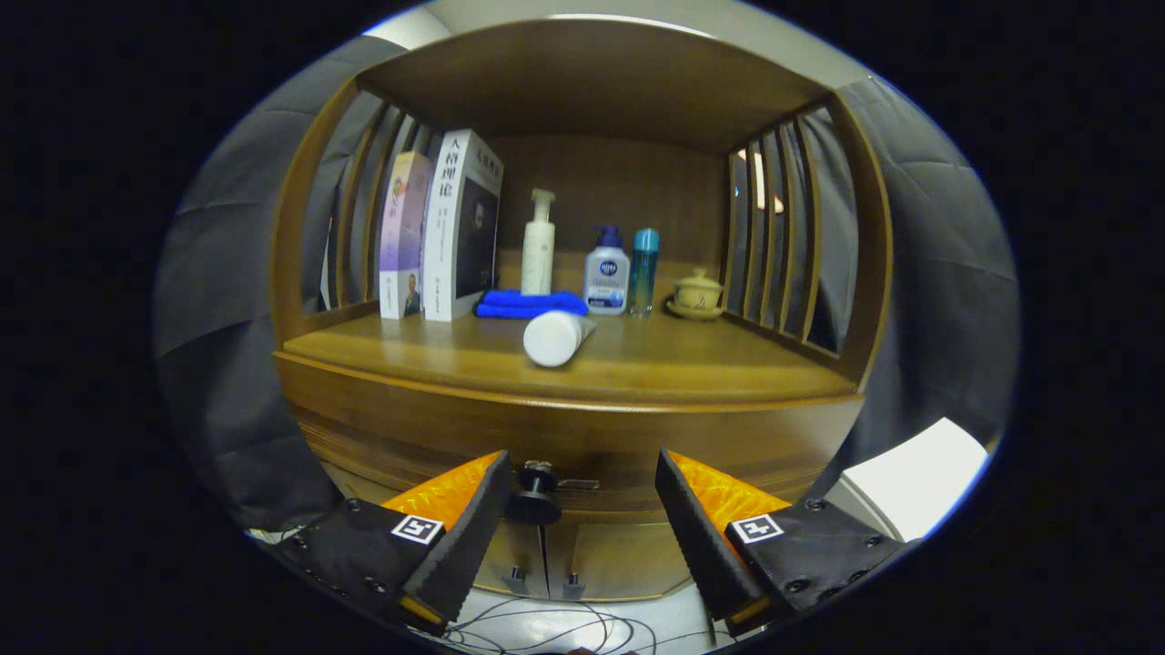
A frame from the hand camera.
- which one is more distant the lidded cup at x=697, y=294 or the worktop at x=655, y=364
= lidded cup
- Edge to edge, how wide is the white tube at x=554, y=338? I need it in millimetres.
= 36
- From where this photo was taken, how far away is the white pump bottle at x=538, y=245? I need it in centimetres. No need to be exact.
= 37
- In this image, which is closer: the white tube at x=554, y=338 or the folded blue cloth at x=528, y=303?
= white tube
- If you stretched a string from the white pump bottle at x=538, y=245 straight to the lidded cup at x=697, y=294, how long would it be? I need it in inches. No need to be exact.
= 9
